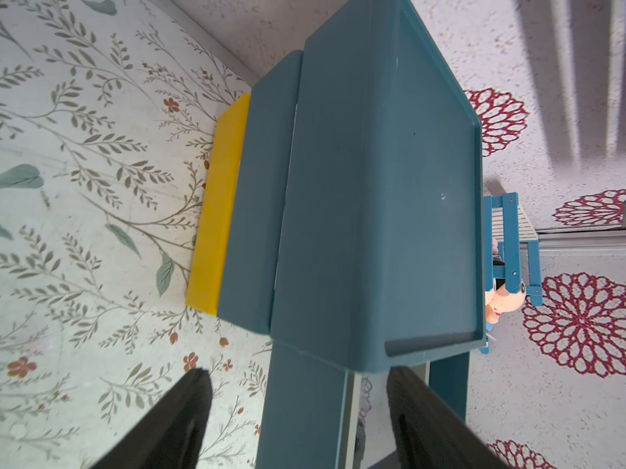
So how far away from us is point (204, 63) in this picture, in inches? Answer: About 11.6in
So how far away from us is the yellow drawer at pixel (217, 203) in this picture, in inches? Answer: About 9.7in
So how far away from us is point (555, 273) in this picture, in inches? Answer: About 27.4in
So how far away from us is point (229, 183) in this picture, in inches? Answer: About 9.3in
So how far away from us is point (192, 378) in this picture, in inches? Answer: About 3.4in
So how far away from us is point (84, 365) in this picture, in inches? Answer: About 8.3in
